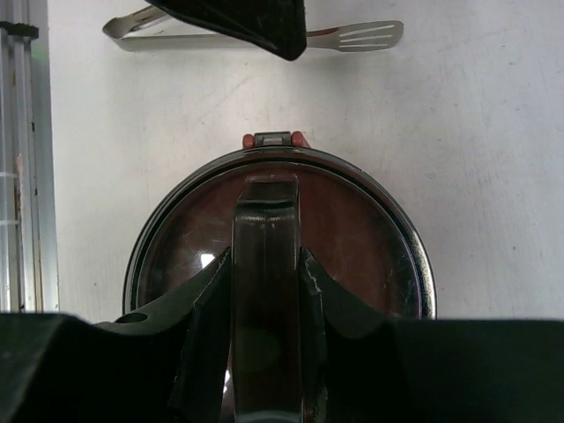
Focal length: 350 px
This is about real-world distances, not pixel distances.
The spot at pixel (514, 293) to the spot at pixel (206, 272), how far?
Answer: 0.285 m
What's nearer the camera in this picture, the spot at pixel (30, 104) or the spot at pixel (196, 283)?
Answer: The spot at pixel (196, 283)
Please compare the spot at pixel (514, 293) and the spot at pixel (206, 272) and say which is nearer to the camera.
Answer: The spot at pixel (206, 272)
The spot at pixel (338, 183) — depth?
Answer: 0.157 m
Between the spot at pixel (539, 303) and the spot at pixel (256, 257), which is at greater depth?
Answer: The spot at pixel (539, 303)
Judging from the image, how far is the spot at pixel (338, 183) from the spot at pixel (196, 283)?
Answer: 0.084 m
